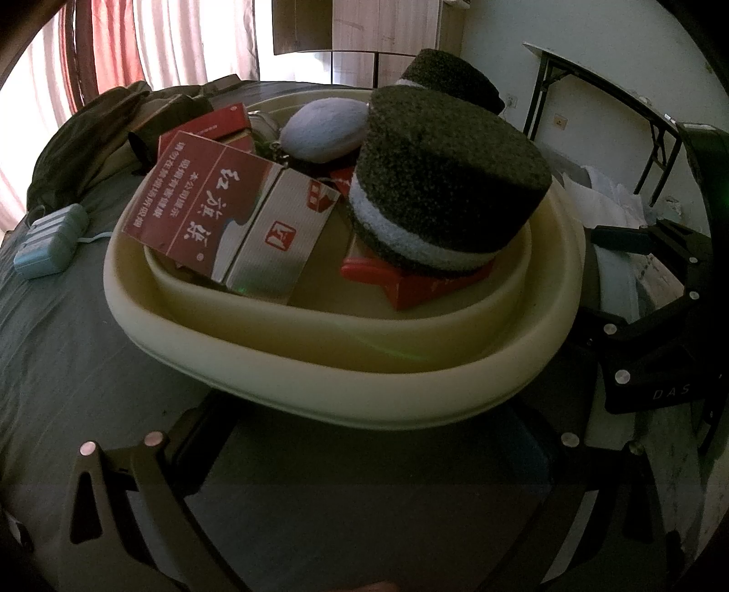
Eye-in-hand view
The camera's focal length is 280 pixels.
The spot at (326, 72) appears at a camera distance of 148.9 cm.
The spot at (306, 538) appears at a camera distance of 7.1 cm.
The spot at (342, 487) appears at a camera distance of 8.3 cm.
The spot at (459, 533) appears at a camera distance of 7.1 cm.
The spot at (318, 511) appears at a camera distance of 7.7 cm.
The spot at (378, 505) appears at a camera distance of 7.9 cm.
